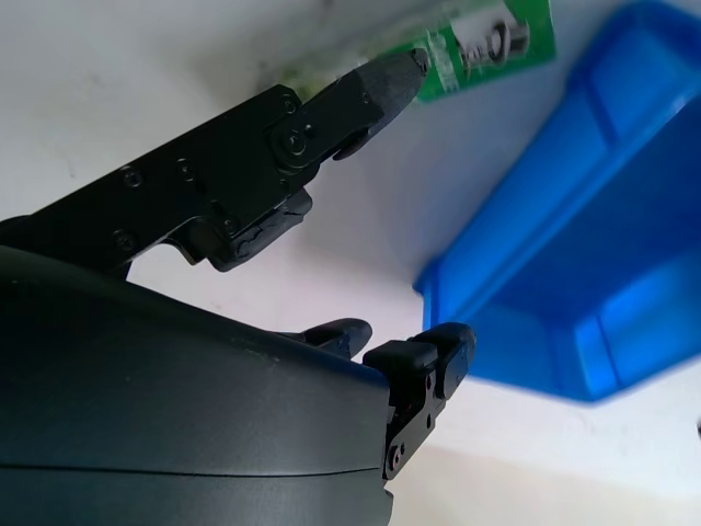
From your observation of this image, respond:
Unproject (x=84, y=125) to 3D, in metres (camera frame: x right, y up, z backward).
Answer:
(-0.173, 0.087, -0.268)

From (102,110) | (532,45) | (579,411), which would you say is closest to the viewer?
(532,45)

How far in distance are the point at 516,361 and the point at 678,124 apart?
0.204 meters

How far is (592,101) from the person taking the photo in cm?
20.0

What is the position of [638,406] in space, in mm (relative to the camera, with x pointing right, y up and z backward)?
(318, -162, -487)

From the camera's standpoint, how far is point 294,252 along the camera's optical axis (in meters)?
0.346

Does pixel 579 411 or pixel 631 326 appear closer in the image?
pixel 631 326

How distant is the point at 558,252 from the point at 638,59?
16.5 cm

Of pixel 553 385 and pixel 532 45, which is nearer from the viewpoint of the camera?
pixel 532 45

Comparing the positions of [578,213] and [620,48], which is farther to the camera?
[578,213]

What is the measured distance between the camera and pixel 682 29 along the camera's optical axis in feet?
0.598

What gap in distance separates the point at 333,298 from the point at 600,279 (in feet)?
0.722

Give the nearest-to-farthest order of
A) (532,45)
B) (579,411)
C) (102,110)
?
(532,45), (102,110), (579,411)

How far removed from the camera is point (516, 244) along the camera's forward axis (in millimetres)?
227

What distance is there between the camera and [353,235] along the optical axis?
323mm

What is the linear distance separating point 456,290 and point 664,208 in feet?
0.464

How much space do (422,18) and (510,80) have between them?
2.24 inches

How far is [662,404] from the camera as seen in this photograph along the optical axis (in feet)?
1.572

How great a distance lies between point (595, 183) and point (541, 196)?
40mm

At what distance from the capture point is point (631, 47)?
183 mm

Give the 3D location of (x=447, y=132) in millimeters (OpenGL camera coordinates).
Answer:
(51, 77, -250)

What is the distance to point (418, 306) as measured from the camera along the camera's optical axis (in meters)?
0.388

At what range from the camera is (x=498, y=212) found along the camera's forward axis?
26.3 centimetres
